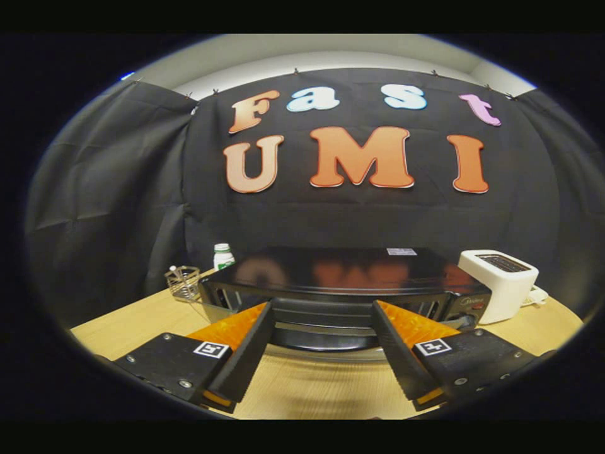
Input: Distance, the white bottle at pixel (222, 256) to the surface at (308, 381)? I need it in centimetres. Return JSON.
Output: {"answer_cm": 41.5}
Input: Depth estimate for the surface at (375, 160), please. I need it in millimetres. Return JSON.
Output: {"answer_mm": 715}
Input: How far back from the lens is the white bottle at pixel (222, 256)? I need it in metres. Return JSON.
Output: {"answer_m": 0.532}
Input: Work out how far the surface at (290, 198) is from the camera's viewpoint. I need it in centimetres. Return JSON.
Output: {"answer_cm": 86.1}
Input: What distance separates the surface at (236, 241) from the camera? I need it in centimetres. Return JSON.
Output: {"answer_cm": 100.9}
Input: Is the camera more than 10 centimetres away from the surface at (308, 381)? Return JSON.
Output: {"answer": true}
